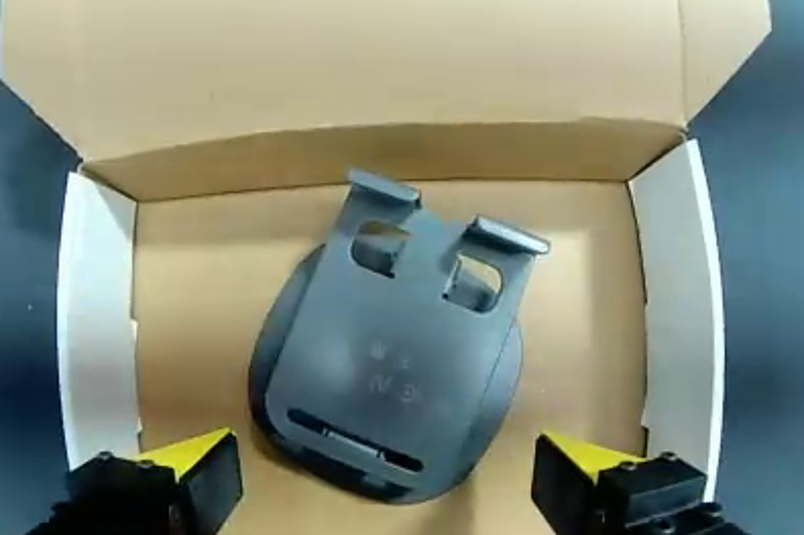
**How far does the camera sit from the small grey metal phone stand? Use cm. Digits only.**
11.5

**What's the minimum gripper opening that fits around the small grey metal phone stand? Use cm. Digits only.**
7.9

